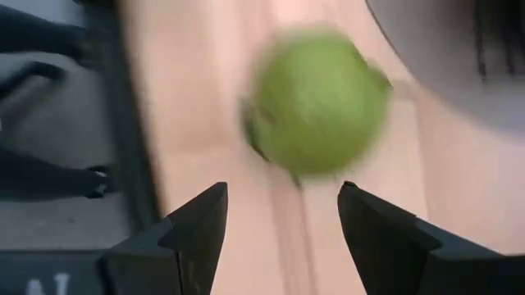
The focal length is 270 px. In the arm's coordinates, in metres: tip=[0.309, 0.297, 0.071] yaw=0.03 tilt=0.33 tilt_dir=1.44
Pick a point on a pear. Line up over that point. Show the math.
Pear: at (316, 103)
Where the gripper would land: (273, 170)
Offset right in the image ≈ 0.012 m
Offset up in the image ≈ 0.037 m
Image right, in the arm's axes = (cos(yaw), sin(yaw)) = (cos(0.03), sin(0.03)) = (1.000, 0.030)
Image up, in the arm's axes = (-sin(yaw), cos(yaw)) = (-0.030, 1.000)
Move = offset right × image right + offset up × image up = 0.012 × (1.000, 0.030) + 0.037 × (-0.030, 1.000) = (0.011, 0.037) m
Target = tip + move = (0.309, 0.297) + (0.011, 0.037) = (0.320, 0.334) m
Length of the move = √(0.011² + 0.037²) = 0.039 m
Lined up to begin with (within 0.02 m)? 0.039 ≥ 0.02, so no
